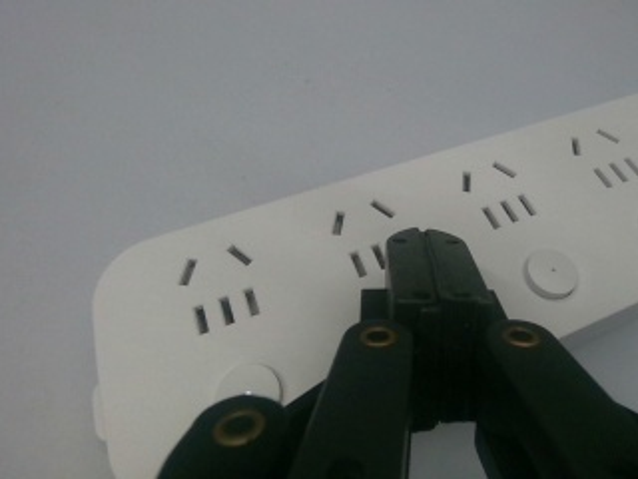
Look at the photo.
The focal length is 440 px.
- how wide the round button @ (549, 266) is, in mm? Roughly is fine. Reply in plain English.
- Around 14 mm across.
